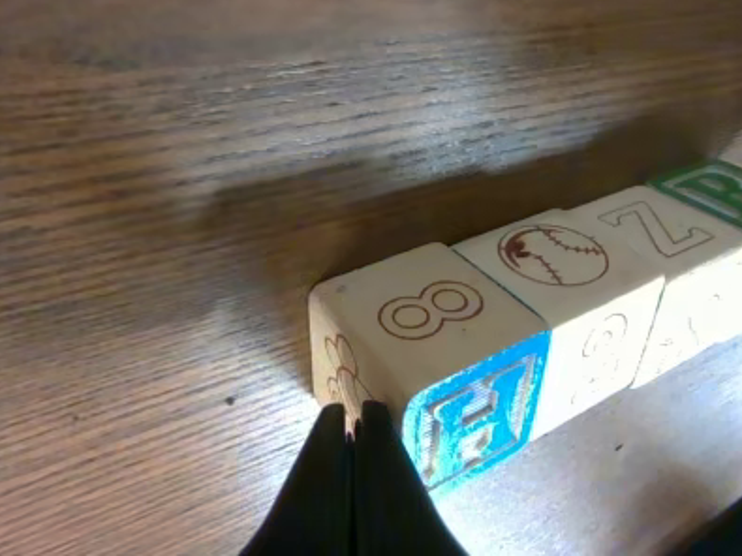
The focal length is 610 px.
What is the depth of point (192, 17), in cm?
7.9
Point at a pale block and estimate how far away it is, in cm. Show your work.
Position in the image: (684, 239)
Edge pixels: (648, 189), (704, 346)
Size in the image = sqrt((704 - 648)**2 + (346 - 189)**2) = 167 px
True size ~ 3.7 cm
Distance = focal length * true size / size in the image = 610 * 3.7 / 167 = 13.5 cm
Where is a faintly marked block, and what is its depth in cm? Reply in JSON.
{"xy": [429, 342], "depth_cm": 9.6}
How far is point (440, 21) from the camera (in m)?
0.099
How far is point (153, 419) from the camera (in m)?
0.105
